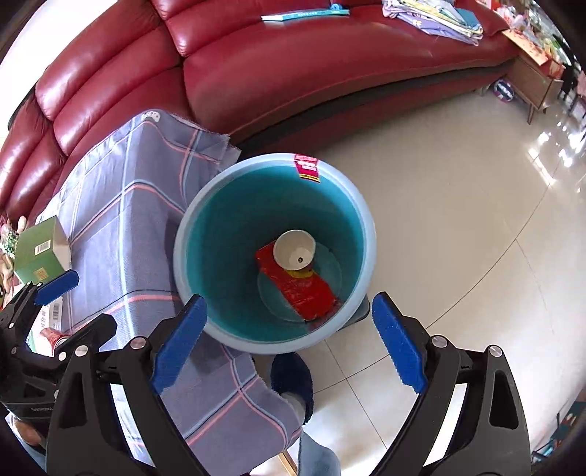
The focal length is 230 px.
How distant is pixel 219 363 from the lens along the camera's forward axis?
263 mm

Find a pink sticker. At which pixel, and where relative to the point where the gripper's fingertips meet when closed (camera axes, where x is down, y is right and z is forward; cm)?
[307, 167], offset (-12.0, 2.1, 13.6)

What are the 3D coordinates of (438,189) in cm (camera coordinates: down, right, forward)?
(-16.4, 52.5, 65.6)

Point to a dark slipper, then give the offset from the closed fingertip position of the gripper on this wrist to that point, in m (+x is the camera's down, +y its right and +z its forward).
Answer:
(293, 376), offset (0.314, 0.008, 0.357)

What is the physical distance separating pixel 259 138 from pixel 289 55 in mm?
234

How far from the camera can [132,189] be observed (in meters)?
0.242

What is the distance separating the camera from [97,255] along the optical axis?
220 millimetres

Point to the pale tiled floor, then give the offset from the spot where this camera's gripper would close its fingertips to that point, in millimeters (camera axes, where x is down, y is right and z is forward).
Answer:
[458, 238], offset (-31, 552, 459)

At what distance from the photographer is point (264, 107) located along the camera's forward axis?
0.430 meters

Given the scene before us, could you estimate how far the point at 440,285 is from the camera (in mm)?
556

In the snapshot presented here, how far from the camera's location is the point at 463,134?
71.0 cm

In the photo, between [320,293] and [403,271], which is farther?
[403,271]

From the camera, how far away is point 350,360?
1.772 feet

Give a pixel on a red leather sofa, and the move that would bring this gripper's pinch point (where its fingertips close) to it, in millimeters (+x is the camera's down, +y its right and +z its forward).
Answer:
[293, 74], offset (-401, 7, 282)

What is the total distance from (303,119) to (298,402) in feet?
2.256

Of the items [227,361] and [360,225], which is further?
[227,361]

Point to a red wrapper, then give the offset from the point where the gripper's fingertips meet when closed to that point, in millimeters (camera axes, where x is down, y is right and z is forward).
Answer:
(303, 290), offset (69, 27, 304)

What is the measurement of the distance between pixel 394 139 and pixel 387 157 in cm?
10.4

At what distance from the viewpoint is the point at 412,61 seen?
1.403 feet

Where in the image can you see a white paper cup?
(295,248)

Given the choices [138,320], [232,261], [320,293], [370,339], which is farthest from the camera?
[370,339]

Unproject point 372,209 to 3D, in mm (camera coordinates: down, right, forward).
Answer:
(-86, 264, 680)

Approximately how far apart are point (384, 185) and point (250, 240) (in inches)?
20.42
